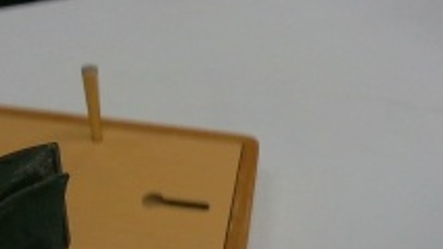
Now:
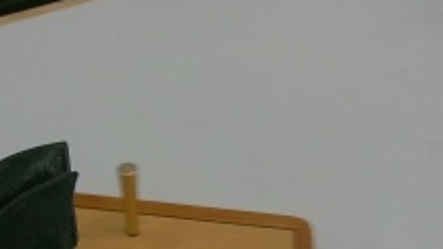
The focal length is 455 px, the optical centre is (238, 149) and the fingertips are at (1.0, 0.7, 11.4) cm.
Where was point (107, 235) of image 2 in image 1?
[74, 140]
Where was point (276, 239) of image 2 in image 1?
[225, 149]
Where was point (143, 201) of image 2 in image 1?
[110, 121]
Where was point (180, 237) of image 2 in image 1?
[138, 144]
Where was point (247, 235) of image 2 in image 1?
[199, 145]
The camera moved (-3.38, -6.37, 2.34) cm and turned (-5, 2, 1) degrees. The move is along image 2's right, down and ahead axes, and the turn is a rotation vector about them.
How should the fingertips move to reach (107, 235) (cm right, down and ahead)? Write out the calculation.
Match in image 1: (74, 140)
Lens distortion: small
Without the rotation = (74, 140) rotated by (5, -2, -1) degrees = (54, 103)
Disparity in y = 103 - 235 = -132 px
Pixels from centre = 103 - 149 = -46 px
Depth = (focal length × move down - pixels from centre × move ahead) / disparity = (455 × (-6.37) - (-46) × 2.34) / (-132) = (-2898.35 - (-107.64)) / (-132) = -2790.71 / (-132) = 21.1 cm
Right of the camera = (x - centre x) × depth / focal length = (107 - 238) × 21.1 / 455 = -6.1 cm
Down from the camera = (y - centre y) × depth / focal length = (235 - 149) × 21.1 / 455 = 4.0 cm
From the fingertips = (right, down, depth) - fingertips = (-6.1, 4.0, 21.1) - (1.0, 0.7, 11.4) = (-7.1, 3.3, 9.7) cm
Is that point where the fingertips would close? no
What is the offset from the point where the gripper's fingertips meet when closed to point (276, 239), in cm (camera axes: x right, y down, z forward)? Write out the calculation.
Match in image 1: (225, 149)
Lens distortion: small
Without the rotation = (225, 149) rotated by (5, -2, -1) degrees = (209, 110)
Disparity in y = 110 - 239 = -129 px
Pixels from centre = 110 - 149 = -39 px
Depth = (focal length × move down - pixels from centre × move ahead) / disparity = (455 × (-6.37) - (-39) × 2.34) / (-129) = (-2898.35 - (-91.26)) / (-129) = -2807.09 / (-129) = 21.8 cm
Right of the camera = (x - centre x) × depth / focal length = (276 - 238) × 21.8 / 455 = 1.8 cm
Down from the camera = (y - centre y) × depth / focal length = (239 - 149) × 21.8 / 455 = 4.3 cm
From the fingertips = (right, down, depth) - fingertips = (1.8, 4.3, 21.8) - (1.0, 0.7, 11.4) = (0.8, 3.6, 10.4) cm
Is that point where the fingertips would close? no
